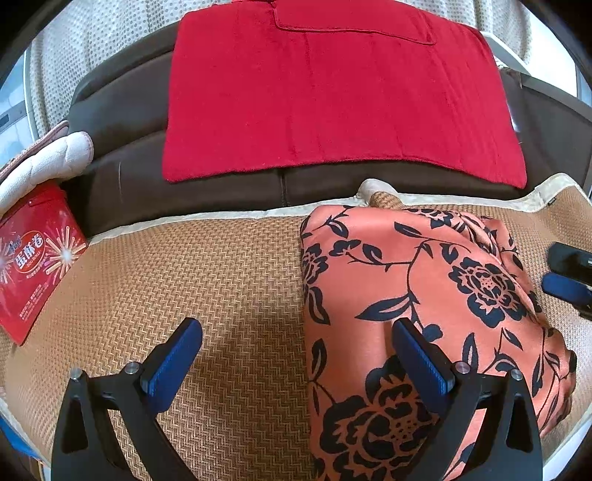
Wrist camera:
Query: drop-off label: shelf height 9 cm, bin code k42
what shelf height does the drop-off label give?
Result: 9 cm
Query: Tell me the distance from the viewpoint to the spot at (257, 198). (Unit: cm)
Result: about 40.9 centimeters
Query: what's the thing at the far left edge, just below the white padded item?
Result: a red package with firework-like designs
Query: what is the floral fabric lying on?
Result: a tan woven mat
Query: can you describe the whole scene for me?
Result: a dark leather-like sofa or padded seat has a tan woven mat spread over it and a plain red cloth draped over its back. a coral fabric with black flowers lies on the mat, and a red package with a firework-like design is off to the left. black gripper fingers with blue pads reach in from the bottom and right edges.
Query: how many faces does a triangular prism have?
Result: five
